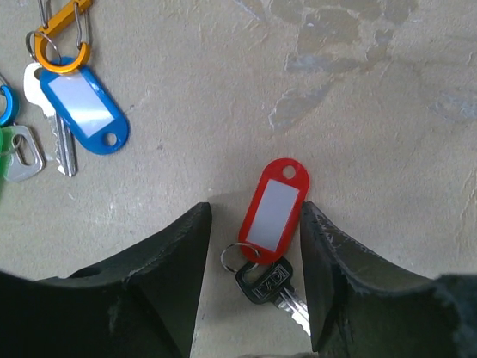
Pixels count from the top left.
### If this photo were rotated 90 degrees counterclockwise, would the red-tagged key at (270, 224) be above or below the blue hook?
above

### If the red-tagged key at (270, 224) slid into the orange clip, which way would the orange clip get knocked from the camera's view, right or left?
left

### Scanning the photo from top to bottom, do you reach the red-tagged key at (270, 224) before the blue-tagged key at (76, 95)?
no

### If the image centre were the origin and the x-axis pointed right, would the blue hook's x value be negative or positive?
negative

